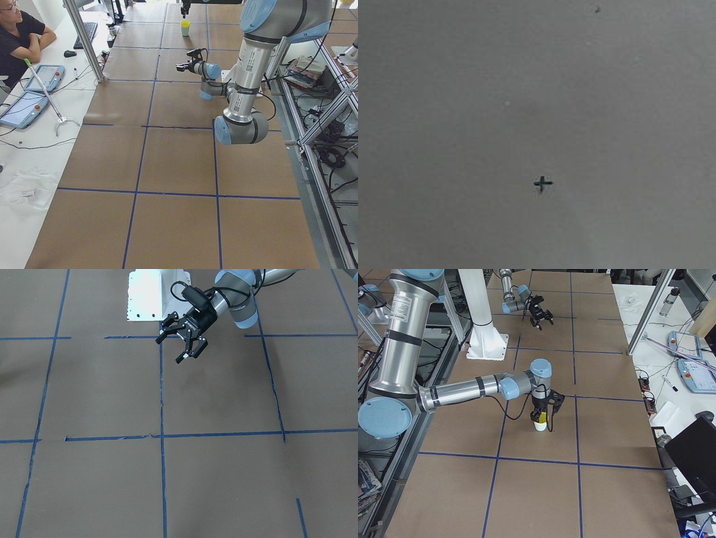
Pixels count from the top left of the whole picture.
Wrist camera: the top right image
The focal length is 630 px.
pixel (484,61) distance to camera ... 29.5 cm
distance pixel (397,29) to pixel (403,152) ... 5.6 cm
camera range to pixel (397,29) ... 29.7 cm
